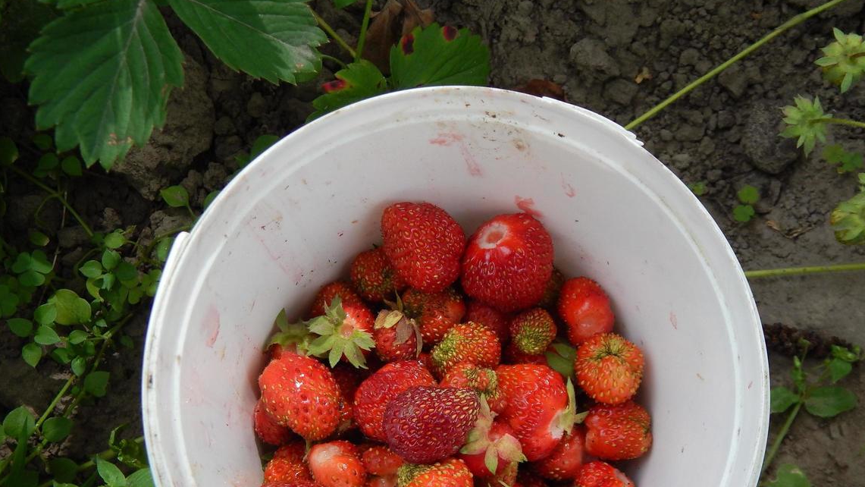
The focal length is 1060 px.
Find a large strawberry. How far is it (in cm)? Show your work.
Location: (508, 262)
Opposite edges: (487, 303), (531, 216)
Apparent size = √((531 - 487)² + (303 - 216)²) = 97 px
True size ≈ 3.5 cm
Distance = focal length × true size / apparent size = 1060 × 3.5 / 97 = 38.2 cm
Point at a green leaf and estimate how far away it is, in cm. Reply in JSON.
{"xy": [104, 77], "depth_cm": 34.5}
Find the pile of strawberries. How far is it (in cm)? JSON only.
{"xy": [450, 425], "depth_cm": 35.1}
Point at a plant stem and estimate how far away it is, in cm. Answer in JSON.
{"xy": [844, 266], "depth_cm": 43.0}
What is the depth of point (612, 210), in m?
0.37
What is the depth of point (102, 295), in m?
0.44
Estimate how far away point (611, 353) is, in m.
0.39
